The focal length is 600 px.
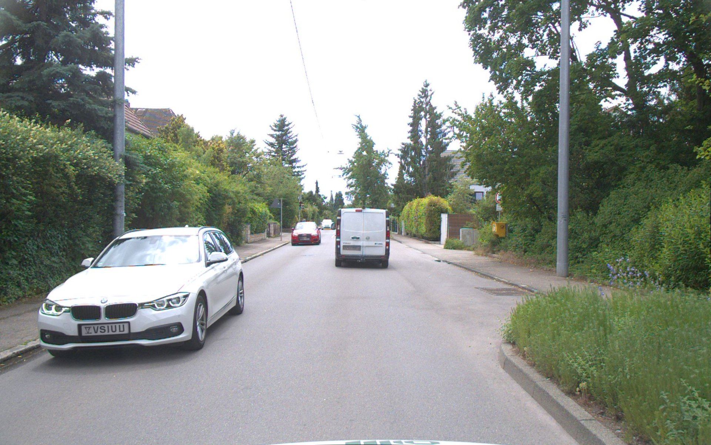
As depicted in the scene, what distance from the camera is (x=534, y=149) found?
2101 centimetres

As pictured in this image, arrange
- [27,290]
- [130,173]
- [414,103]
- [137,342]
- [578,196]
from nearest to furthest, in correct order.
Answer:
1. [137,342]
2. [27,290]
3. [130,173]
4. [578,196]
5. [414,103]

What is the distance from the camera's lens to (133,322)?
718 centimetres

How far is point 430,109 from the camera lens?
67.9 metres

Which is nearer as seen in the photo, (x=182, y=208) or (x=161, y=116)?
(x=182, y=208)

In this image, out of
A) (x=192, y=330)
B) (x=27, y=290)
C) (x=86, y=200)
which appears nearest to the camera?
(x=192, y=330)

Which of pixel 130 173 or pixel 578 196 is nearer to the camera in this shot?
pixel 130 173

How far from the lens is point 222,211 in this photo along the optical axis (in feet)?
90.2

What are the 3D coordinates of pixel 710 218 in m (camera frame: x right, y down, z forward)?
(6.40, 0.00, 10.96)

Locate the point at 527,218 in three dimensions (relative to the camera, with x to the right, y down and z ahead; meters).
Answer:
(7.17, -0.01, 25.76)

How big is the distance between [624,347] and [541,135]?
62.5ft

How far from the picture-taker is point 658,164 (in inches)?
698

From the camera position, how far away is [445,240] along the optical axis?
42083mm

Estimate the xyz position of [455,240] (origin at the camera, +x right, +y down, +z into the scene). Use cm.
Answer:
(559, 119, 3554)

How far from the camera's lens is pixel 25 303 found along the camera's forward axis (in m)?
10.8

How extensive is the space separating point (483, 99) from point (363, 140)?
35848 millimetres

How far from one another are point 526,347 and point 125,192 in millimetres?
11809

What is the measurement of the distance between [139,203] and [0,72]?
14.5ft

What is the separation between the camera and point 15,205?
10567 mm

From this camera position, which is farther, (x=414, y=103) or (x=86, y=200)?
(x=414, y=103)

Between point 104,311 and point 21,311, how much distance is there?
12.4 ft

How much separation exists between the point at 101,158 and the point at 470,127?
14693mm

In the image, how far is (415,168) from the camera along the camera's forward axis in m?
62.0
